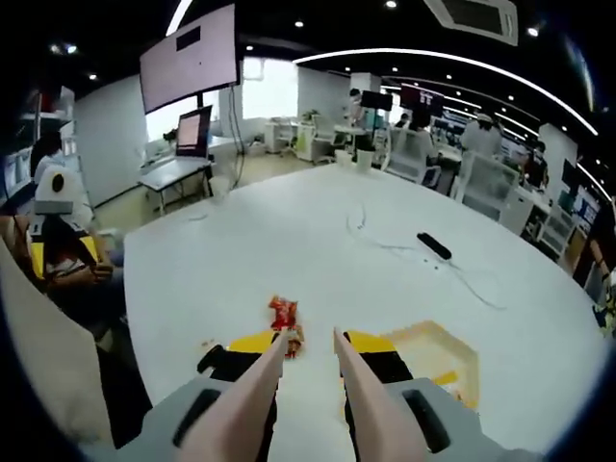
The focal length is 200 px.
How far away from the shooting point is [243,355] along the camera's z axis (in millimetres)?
72

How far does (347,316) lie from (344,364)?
24.8 cm

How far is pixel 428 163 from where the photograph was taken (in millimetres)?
1670

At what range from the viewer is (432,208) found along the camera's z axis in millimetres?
682

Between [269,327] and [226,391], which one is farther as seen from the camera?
[269,327]

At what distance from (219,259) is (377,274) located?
339mm

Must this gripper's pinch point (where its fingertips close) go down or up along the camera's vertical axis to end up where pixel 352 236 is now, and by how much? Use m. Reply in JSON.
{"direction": "up", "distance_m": 0.059}

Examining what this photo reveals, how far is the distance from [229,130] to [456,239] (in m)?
4.828

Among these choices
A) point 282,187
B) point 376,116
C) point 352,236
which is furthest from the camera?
point 376,116

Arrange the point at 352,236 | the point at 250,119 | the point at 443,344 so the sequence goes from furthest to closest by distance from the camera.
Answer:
the point at 250,119, the point at 352,236, the point at 443,344

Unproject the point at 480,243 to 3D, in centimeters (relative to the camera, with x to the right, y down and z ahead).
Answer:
(55.3, 2.0, 49.6)

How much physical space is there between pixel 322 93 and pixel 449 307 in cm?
624.5

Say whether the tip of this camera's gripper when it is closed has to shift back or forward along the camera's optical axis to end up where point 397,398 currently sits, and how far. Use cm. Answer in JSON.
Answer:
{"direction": "back", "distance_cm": 8.2}

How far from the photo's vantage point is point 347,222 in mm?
557

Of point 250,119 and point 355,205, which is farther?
point 250,119

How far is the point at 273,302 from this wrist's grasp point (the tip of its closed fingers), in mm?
174

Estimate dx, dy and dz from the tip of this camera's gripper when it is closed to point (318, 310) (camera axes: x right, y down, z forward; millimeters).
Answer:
(0, 65, 197)

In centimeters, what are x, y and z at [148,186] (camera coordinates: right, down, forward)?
(-62.9, -20.0, 58.3)

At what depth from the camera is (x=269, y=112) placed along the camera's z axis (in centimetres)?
430.4

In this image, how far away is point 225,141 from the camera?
2010mm

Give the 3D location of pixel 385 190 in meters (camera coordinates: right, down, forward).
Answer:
(0.309, -0.200, 0.796)

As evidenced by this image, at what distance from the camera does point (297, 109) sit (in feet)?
15.368

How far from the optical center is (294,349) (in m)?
0.250

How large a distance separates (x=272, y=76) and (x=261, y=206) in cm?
516.1

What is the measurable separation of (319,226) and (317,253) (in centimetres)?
11.1

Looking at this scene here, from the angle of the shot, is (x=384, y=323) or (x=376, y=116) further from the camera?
(x=376, y=116)

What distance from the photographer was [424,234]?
0.500 metres
